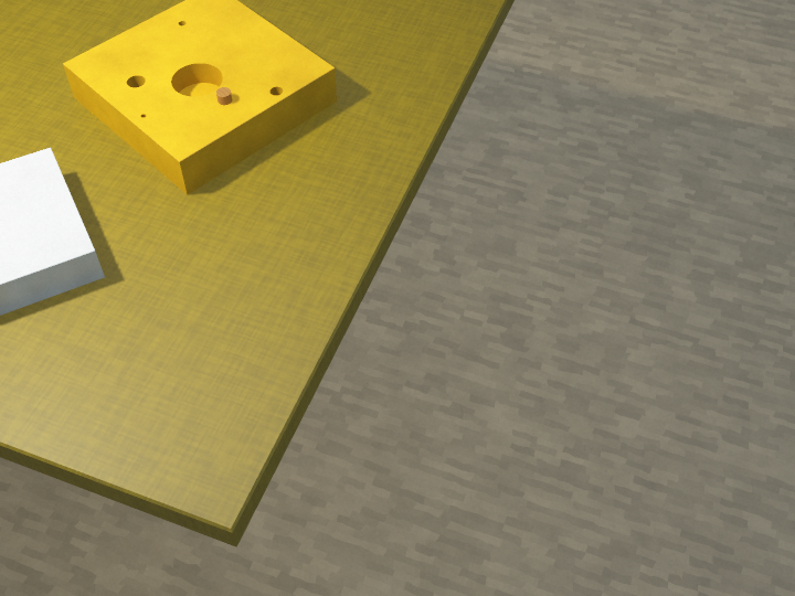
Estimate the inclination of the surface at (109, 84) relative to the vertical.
90°
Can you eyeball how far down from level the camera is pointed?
53°
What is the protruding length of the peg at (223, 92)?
10 mm
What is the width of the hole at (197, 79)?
50 mm
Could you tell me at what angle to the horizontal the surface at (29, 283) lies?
90°
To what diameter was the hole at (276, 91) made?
13 mm
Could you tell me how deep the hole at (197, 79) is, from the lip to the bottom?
25 mm
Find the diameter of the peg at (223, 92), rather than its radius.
14 mm
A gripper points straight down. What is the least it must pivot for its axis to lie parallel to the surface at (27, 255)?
90°
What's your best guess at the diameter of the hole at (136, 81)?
18 mm
